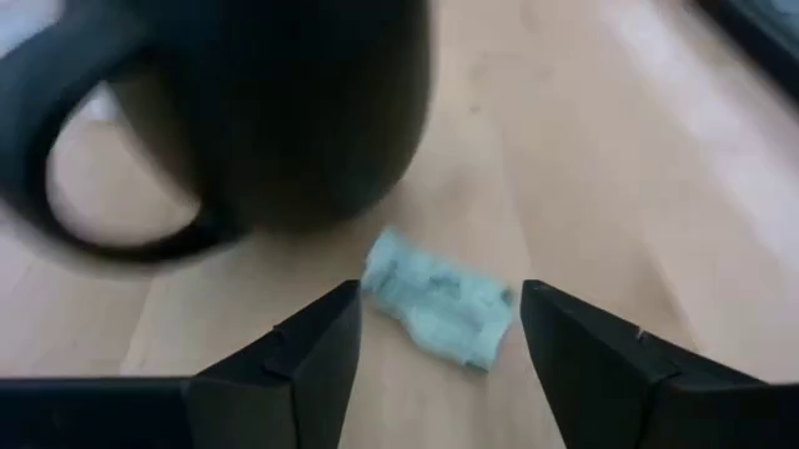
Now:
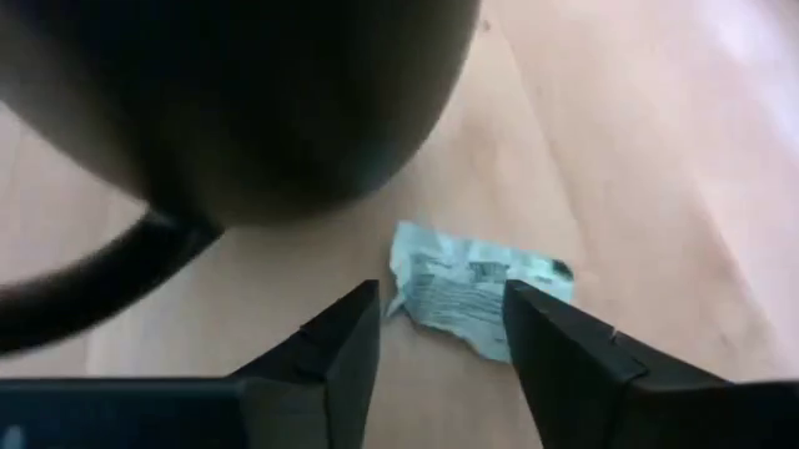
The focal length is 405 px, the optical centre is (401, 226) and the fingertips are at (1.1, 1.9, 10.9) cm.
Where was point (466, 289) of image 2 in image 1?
[432, 301]
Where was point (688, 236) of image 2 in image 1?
[630, 270]
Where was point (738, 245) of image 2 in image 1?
[677, 281]
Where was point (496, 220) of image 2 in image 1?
[463, 249]
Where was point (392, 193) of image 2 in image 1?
[381, 221]
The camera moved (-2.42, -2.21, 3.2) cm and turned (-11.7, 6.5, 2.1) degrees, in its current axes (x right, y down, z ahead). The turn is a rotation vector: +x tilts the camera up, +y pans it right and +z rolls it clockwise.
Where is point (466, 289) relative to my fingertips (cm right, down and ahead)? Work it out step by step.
Same point in image 1: (432, 301)
Lens distortion: small
With the camera's turn undone = (432, 301) rotated by (11.7, -6.5, -2.1) degrees = (387, 217)
Shift in x = 387 - 466 = -79 px
Pixels from centre = 387 - 401 = -14 px
Depth = (focal length * move right - pixels from centre * move ahead) / shift = (405 * (-2.42) - (-14) * 3.2) / (-79) = (-980.1 - (-44.8)) / (-79) = -935.3 / (-79) = 11.8 cm
Right of the camera = (x - centre x) * depth / focal length = (466 - 401) * 11.8 / 405 = 1.9 cm
Down from the camera = (y - centre y) * depth / focal length = (289 - 226) * 11.8 / 405 = 1.8 cm
From the fingertips = (right, down, depth) - fingertips = (1.9, 1.8, 11.8) - (1.1, 1.9, 10.9) = (0.8, -0.1, 0.9) cm
Would closing now pinch that exact spot? maybe
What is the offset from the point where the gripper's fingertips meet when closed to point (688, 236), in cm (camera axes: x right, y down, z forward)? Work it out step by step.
Same point in image 1: (630, 270)
Lens distortion: small
With the camera's turn undone = (630, 270) rotated by (11.7, -6.5, -2.1) degrees = (573, 180)
Shift in x = 573 - 688 = -115 px
Pixels from centre = 573 - 401 = 172 px
Depth = (focal length * move right - pixels from centre * move ahead) / shift = (405 * (-2.42) - 172 * 3.2) / (-115) = (-980.1 - 550.4) / (-115) = -1530.5 / (-115) = 13.3 cm
Right of the camera = (x - centre x) * depth / focal length = (688 - 401) * 13.3 / 405 = 9.4 cm
Down from the camera = (y - centre y) * depth / focal length = (236 - 226) * 13.3 / 405 = 0.3 cm
From the fingertips = (right, down, depth) - fingertips = (9.4, 0.3, 13.3) - (1.1, 1.9, 10.9) = (8.3, -1.6, 2.4) cm
Would closing now pinch that exact spot? no
